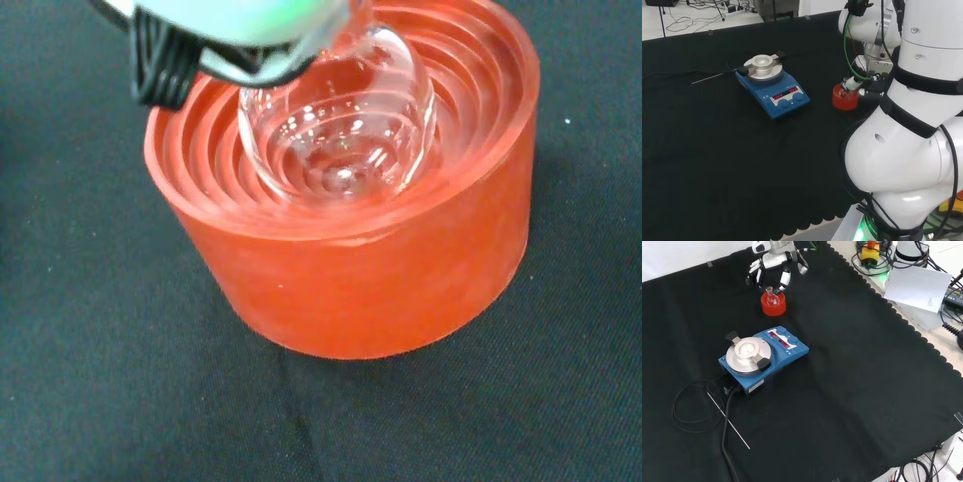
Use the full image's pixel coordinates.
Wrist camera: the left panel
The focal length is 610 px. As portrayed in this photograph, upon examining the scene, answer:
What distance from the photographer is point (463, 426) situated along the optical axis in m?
0.139

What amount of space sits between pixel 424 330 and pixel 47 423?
0.338 feet

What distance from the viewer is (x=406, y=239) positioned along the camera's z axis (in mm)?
122

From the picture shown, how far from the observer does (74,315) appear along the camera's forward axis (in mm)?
187

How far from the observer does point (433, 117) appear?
14.8 cm

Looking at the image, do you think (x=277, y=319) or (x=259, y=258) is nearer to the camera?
(x=259, y=258)

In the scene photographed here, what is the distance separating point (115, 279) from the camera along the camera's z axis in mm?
193

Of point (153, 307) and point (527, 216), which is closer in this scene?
point (527, 216)

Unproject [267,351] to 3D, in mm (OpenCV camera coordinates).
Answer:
(-15, 29, 163)

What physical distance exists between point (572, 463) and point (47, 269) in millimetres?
164

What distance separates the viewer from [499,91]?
0.142 metres

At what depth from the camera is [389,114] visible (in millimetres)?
144

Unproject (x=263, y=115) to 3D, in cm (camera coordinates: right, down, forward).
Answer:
(-1.4, -3.0, 14.7)

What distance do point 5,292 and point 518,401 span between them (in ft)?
0.524

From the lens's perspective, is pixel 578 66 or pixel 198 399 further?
pixel 578 66

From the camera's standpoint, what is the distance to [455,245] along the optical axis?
131 mm
